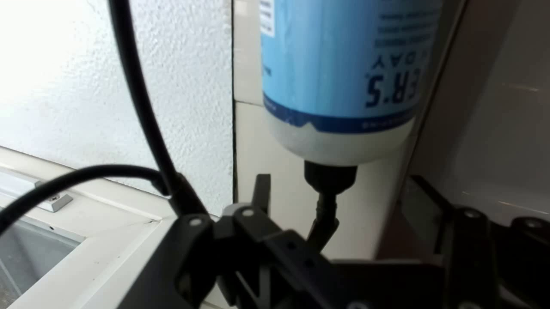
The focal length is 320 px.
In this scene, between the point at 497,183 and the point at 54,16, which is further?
the point at 497,183

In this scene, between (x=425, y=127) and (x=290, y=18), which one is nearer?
(x=290, y=18)

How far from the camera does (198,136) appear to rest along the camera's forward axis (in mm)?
221

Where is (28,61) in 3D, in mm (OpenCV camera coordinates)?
(-189, -72, 240)

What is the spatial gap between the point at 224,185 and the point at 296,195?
0.183 ft

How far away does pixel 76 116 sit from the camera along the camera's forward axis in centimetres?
25.4

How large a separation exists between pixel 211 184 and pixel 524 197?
0.843 ft

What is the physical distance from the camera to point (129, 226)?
25.0cm

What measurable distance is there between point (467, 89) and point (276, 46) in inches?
7.77

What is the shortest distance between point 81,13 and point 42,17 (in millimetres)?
36

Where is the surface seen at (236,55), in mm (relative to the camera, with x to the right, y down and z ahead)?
(-23, -58, 180)

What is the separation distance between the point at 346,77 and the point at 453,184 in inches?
9.13

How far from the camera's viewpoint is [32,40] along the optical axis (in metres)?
0.228

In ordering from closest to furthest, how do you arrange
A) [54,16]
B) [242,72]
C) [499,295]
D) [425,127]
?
1. [499,295]
2. [242,72]
3. [54,16]
4. [425,127]

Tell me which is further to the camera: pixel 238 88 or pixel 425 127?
pixel 425 127

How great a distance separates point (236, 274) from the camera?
0.407 feet

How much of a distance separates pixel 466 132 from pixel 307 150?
7.71 inches

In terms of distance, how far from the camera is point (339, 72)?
0.303ft

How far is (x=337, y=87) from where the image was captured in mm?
95

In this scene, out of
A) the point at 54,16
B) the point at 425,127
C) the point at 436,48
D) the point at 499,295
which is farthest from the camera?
the point at 425,127

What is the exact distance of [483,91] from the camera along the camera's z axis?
232mm

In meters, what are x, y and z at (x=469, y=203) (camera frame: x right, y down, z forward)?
(0.171, 0.043, 0.280)

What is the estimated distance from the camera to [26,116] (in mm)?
276
